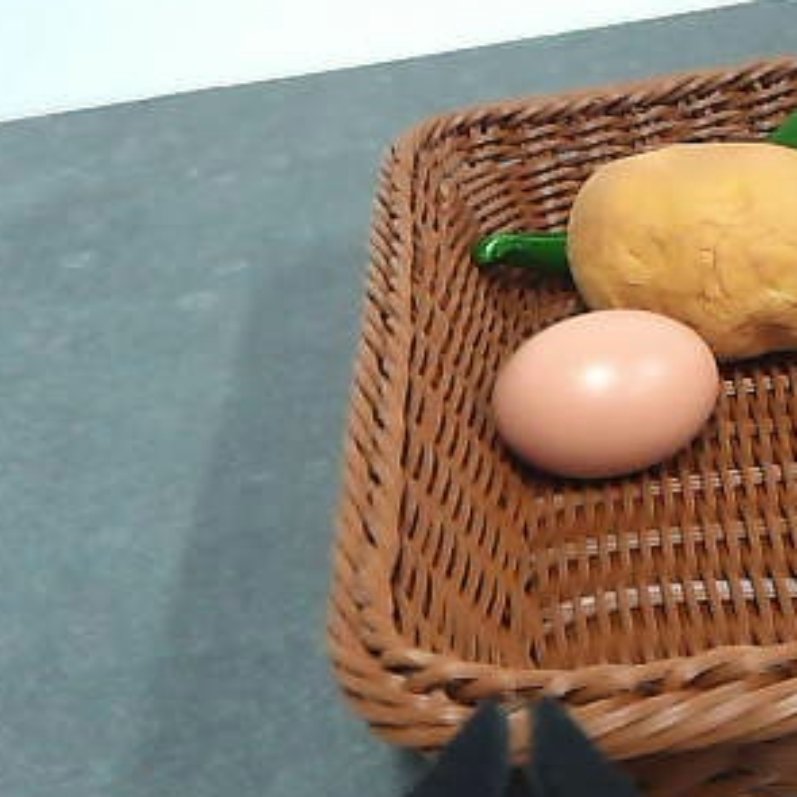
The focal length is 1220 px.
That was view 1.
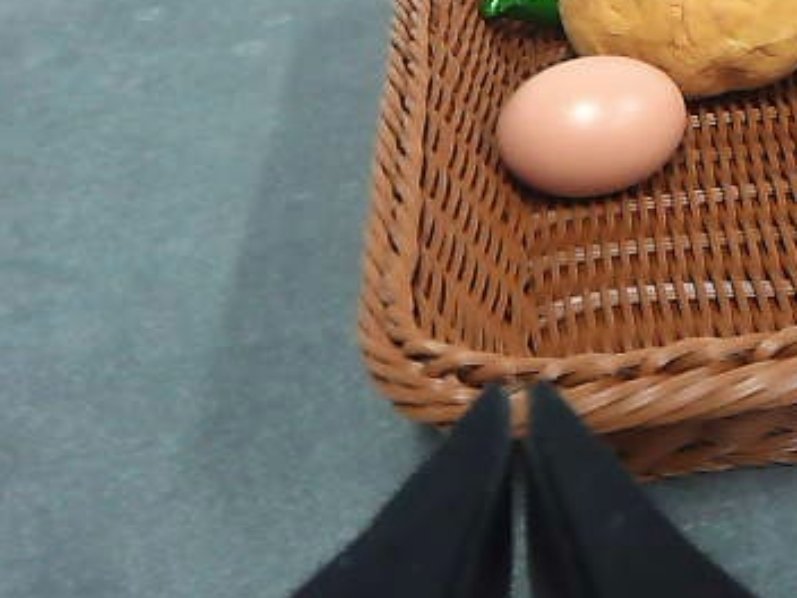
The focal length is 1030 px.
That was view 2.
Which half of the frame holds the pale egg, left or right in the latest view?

right

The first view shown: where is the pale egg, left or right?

right

